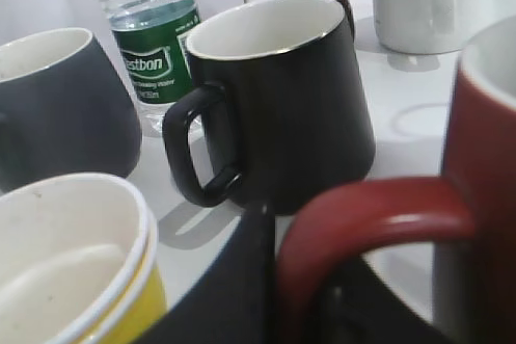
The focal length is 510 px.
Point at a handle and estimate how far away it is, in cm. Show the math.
Location: (356, 218)
Opposite edges: (278, 304), (444, 179)
Size in the image = sqrt((444 - 278)^2 + (304 - 179)^2) = 208 px
True size ≈ 3.4 cm
Distance from the camera = focal length * true size / size in the image = 510 * 3.4 / 208 = 8.3 cm
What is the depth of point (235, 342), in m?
0.066
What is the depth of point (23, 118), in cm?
26.4
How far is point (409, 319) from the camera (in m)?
0.072
